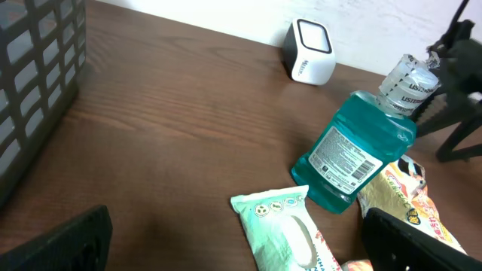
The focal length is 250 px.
Prompt: Horizontally speaking, is the teal translucent plastic bottle at pixel column 367, row 138 between the packet at pixel column 288, row 245 and the right edge of the image?
Response: Yes

Prompt: Camera's view: is leftward or rightward the way to push the teal translucent plastic bottle at pixel column 367, row 138 so it ends up touching the packet at pixel column 288, row 245?
Response: Leftward

Prompt: Stretching a string straight from the camera to each, which of the white barcode scanner or the packet at pixel column 288, row 245 needs less string?
Response: The packet

